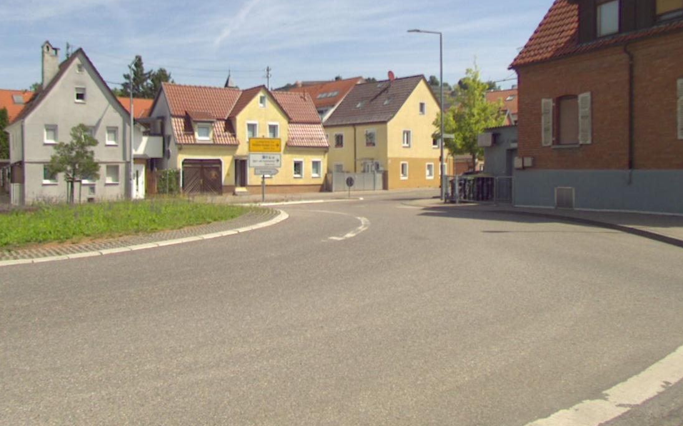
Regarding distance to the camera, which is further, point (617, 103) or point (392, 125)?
point (392, 125)

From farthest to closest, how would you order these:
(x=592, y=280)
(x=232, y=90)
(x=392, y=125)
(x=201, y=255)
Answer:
(x=392, y=125) → (x=232, y=90) → (x=201, y=255) → (x=592, y=280)

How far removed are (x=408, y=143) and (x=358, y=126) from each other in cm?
434

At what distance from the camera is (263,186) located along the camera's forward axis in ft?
144

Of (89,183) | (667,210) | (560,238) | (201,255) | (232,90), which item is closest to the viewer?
(201,255)

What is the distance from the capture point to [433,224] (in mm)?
13918

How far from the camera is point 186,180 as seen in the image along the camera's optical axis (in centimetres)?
4022

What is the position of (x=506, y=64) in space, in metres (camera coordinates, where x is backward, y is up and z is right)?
(-21.92, 5.01, 5.65)

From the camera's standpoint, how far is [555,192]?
20.6 m

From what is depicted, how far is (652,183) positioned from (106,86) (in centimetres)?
2905

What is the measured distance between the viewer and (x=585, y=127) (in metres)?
19.4

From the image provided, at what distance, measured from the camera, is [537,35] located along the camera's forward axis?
21.9 meters

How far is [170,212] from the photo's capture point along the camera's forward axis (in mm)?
13812

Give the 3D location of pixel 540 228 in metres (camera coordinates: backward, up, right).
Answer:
(-13.49, -0.29, 4.08)

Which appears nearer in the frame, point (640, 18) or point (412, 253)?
point (412, 253)

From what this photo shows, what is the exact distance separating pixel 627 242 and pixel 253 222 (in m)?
6.79

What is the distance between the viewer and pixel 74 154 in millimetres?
29884

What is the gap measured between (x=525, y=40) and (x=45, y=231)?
17293 mm

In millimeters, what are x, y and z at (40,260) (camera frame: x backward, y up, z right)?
(-8577, -663, -4299)

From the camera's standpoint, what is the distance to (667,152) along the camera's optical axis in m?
17.0

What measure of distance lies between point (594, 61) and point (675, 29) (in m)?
2.70

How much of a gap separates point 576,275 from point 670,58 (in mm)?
11390

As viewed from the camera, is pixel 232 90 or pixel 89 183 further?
pixel 232 90
